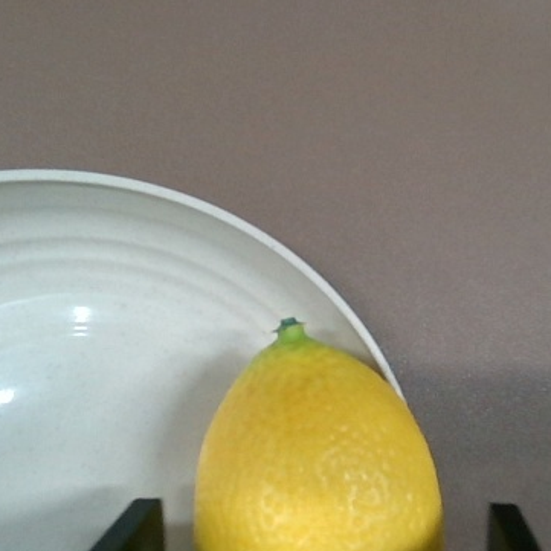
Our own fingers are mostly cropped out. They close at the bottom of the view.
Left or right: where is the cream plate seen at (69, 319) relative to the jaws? Left
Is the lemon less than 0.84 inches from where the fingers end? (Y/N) N
